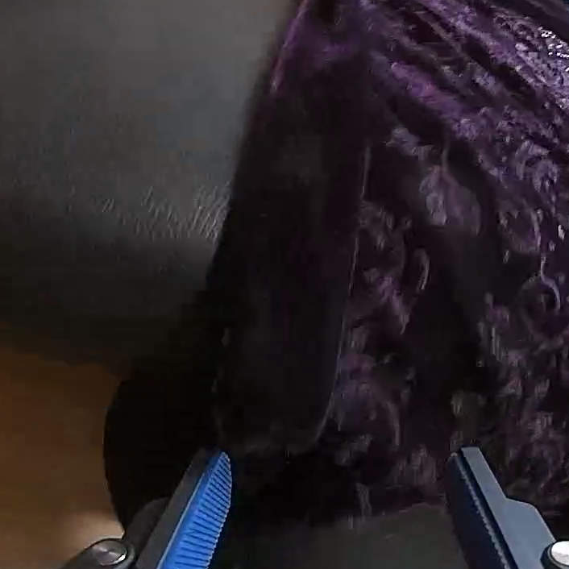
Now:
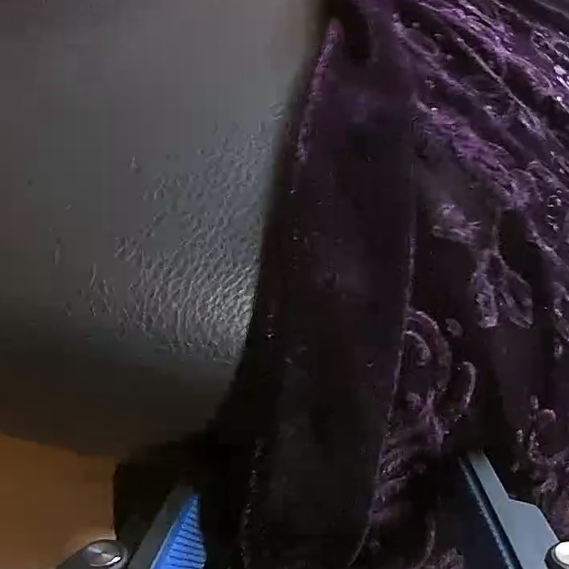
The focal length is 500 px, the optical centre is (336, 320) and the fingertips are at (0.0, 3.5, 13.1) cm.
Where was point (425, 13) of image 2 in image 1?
out of view
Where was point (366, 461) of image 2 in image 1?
[327, 332]
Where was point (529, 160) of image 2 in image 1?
[481, 107]
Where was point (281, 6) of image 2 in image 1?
out of view
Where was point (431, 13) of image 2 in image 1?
out of view
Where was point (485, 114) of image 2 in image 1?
[442, 71]
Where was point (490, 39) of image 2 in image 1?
[452, 16]
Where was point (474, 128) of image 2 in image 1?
[431, 81]
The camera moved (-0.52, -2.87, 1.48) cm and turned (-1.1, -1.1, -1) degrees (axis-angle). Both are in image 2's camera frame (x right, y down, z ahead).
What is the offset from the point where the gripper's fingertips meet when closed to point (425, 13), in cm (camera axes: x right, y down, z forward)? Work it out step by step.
In image 1: out of view, so can't triangulate
Depth ≈ 17.2 cm
Right of the camera ≈ 3.6 cm
Down from the camera ≈ -12.4 cm
From the fingertips = (right, down, depth) - fingertips = (3.6, -12.4, 17.2) - (0.0, 3.5, 13.1) = (3.6, -15.9, 4.1) cm
Would the fingertips close on that exact spot? no
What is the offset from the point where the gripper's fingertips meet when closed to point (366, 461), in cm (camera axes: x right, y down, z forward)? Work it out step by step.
In image 1: (327, 332)
Lens distortion: small
With the camera's turn undone = (327, 332) rotated by (1.1, 1.1, 1) degrees = (336, 322)
Shift in y = 322 - 461 = -139 px
Pixels from centre = 322 - 320 = 2 px
Depth = (focal length * move down - pixels from centre * move ahead) / shift = (500 * (-2.87) - 2 * 1.48) / (-139) = (-1435 - 2.96) / (-139) = -1437.96 / (-139) = 10.3 cm
Right of the camera = (x - centre x) * depth / focal length = (366 - 336) * 10.3 / 500 = 0.6 cm
Down from the camera = (y - centre y) * depth / focal length = (461 - 320) * 10.3 / 500 = 2.9 cm
From the fingertips = (right, down, depth) - fingertips = (0.6, 2.9, 10.3) - (0.0, 3.5, 13.1) = (0.6, -0.6, -2.8) cm
Would the fingertips close on that exact spot? maybe
